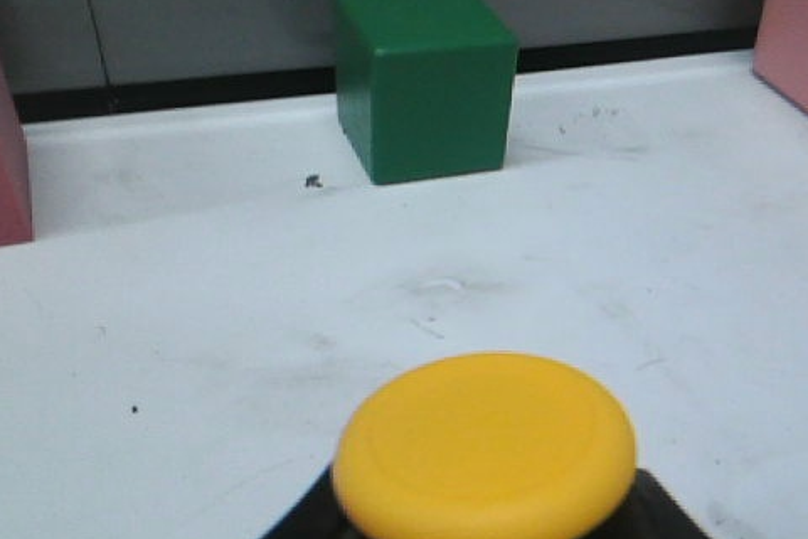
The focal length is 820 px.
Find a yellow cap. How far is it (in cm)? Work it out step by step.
Position in the image: (482, 462)
Edges: (334, 461), (633, 461)
Apparent size = 633 − 334 = 299 px
True size ≈ 3.8 cm
Depth = focal length × true size / apparent size = 820 × 3.8 / 299 = 10.4 cm
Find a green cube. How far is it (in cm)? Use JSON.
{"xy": [425, 54], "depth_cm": 25.4}
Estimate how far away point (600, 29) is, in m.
0.359
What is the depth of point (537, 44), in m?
0.352
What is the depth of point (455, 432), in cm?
10.5
